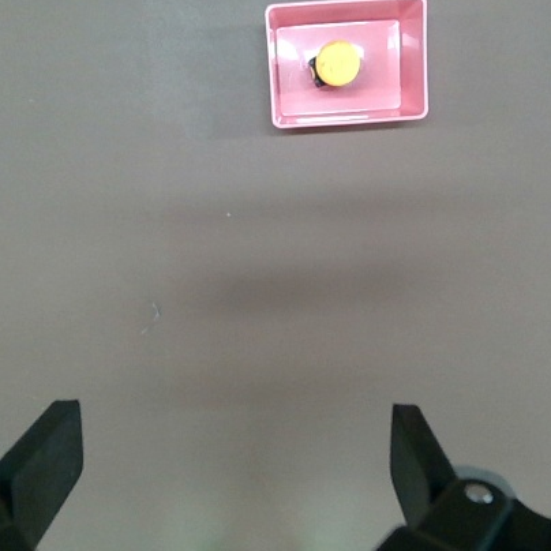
Operator: Looking at this photo, what's the depth of the pink box at (386, 26) (millimetres)? No need to be exact.
Robot: It's roughly 534 millimetres from the lens.
Operator: How wide must the gripper open to fit around the yellow button at (337, 60) (millimetres)? No need to be exact.
Robot: About 38 millimetres.
